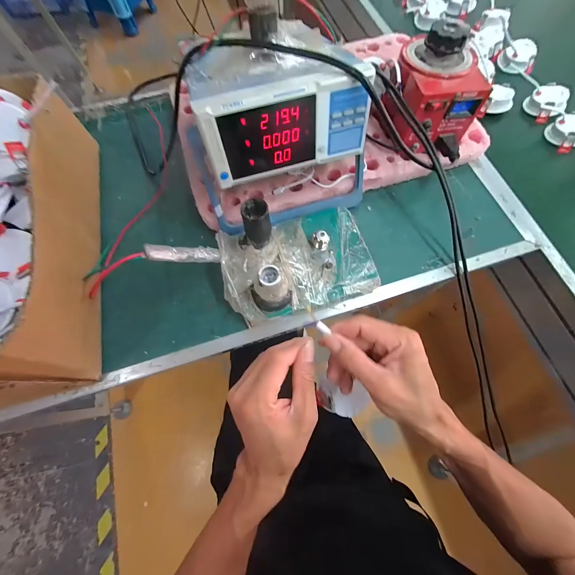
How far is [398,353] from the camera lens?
0.228m

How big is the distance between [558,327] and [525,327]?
0.062 metres

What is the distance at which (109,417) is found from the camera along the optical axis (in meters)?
1.047

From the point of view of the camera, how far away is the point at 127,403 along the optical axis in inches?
41.26

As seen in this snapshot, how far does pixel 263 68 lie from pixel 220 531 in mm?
524

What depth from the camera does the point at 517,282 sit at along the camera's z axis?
48.8 cm

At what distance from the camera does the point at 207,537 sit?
0.887 ft

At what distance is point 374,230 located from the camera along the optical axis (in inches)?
17.36

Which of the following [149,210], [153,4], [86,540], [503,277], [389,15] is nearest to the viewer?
[149,210]

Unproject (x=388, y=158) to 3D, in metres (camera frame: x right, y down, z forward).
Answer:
(0.178, -0.229, 0.448)

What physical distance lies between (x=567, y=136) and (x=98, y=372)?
0.923 meters

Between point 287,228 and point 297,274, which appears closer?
point 297,274

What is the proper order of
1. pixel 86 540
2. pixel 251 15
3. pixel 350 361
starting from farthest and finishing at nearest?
pixel 86 540 > pixel 251 15 > pixel 350 361

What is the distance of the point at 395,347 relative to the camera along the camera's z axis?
22.8 cm

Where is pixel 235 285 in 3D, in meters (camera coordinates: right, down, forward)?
(-0.075, -0.002, 0.369)

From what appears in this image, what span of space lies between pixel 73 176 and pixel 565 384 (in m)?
0.897

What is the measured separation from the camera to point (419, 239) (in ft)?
1.421

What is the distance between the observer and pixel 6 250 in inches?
13.32

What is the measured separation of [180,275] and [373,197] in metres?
0.368

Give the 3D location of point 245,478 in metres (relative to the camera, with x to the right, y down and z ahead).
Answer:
(-0.042, 0.189, 0.249)

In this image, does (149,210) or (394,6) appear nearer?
(149,210)

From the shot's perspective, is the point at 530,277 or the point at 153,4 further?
the point at 153,4

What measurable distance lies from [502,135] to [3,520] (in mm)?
1974
